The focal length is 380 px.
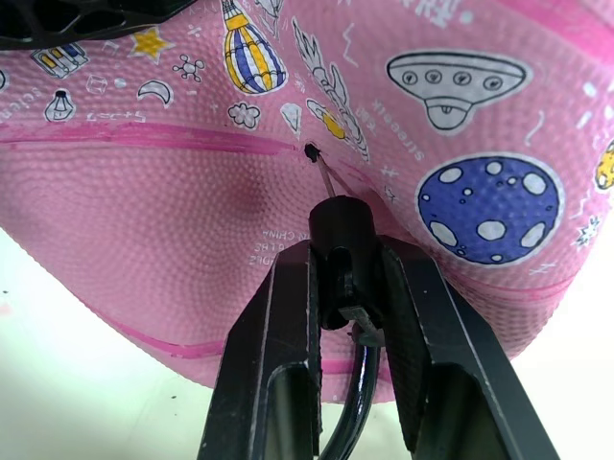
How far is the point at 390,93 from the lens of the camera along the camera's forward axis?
0.203 feet

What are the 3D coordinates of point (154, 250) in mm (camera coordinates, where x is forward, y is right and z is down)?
(101, -41, 7)

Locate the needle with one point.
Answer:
[324,176]

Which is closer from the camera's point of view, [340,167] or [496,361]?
[496,361]

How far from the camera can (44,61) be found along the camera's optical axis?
90 mm

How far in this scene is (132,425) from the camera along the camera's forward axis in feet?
0.581

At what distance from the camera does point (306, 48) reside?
6.9cm

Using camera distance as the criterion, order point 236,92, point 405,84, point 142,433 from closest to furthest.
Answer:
point 405,84
point 236,92
point 142,433

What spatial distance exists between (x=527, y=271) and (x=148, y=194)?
8.8 cm

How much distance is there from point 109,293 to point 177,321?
0.020 meters

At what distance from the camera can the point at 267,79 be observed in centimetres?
10.1

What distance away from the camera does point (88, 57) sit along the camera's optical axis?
0.091 m

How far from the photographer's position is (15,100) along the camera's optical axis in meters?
0.090

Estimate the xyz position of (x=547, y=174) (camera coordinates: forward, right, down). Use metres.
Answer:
(0.061, 0.039, -0.008)

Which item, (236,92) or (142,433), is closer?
(236,92)

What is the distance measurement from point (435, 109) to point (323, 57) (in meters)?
0.022

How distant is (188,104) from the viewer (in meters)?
0.099

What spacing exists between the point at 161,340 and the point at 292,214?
53 mm
